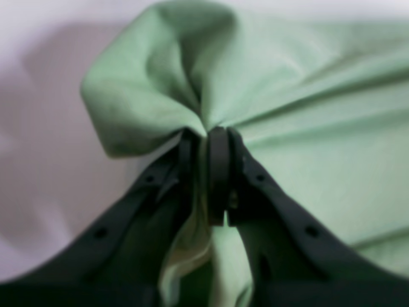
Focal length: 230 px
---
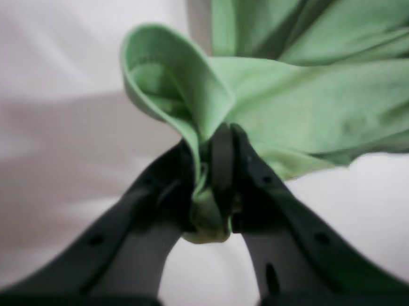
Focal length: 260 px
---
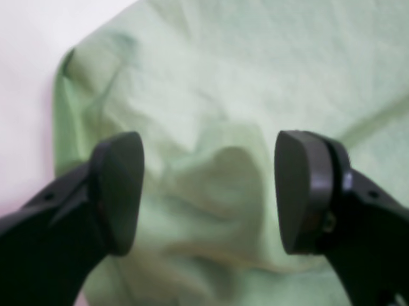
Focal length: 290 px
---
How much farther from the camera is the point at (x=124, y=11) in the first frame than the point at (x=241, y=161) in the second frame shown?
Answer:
1.9 in
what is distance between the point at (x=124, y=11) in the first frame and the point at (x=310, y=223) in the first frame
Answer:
approx. 6.1 in
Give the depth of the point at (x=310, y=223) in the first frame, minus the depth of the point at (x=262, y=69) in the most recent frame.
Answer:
-3.7 in
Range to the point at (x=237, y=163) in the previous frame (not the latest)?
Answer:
approx. 3.8 in
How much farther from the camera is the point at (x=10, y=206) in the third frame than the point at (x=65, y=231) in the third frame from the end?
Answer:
1.0 in
